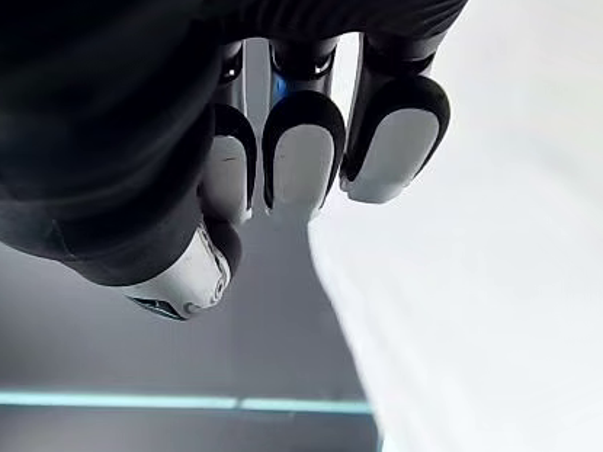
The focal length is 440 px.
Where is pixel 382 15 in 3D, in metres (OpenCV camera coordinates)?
(0.014, -0.037, 0.085)

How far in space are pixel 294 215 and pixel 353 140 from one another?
1.03 inches

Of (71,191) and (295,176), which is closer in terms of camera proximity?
(71,191)

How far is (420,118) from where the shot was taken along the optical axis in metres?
0.107

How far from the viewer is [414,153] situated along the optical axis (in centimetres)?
11.4

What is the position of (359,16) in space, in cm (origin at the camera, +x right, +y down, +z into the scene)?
(1.0, -3.6, 8.3)

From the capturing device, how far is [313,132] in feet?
0.349

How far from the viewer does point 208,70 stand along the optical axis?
6.3 cm

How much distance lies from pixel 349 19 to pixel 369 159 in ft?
0.127

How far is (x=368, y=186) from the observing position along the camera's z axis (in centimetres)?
12.4

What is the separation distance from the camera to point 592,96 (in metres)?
0.199

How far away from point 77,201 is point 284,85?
7.9cm

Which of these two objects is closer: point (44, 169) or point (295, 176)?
point (44, 169)

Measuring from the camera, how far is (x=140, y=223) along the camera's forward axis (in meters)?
0.067

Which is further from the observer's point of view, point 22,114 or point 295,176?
point 295,176

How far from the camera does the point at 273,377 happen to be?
1.368 meters

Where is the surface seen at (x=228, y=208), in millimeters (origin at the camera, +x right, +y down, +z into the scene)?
(-20, -5, 121)

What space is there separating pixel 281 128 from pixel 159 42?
0.176 ft

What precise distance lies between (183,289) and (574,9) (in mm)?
201

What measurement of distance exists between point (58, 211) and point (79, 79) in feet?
0.067

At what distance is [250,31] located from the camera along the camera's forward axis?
0.270 ft
